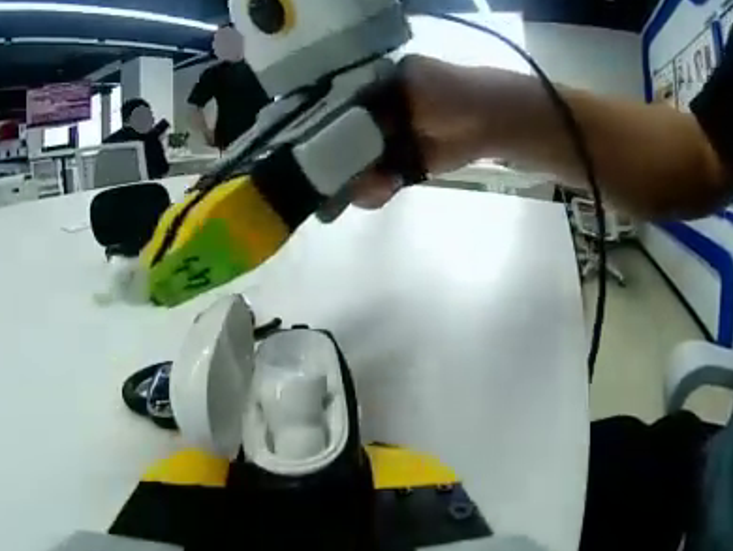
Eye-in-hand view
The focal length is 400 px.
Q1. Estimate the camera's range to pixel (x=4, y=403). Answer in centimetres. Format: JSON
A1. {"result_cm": 11.3}

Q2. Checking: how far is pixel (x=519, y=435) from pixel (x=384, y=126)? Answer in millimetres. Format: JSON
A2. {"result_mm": 129}

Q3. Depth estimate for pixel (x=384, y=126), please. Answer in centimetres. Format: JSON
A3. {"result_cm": 14.4}

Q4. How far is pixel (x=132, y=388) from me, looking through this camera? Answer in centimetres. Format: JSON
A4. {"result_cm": 13.8}

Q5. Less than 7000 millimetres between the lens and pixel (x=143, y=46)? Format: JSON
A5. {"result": true}

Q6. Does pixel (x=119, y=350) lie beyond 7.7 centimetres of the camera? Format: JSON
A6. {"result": true}

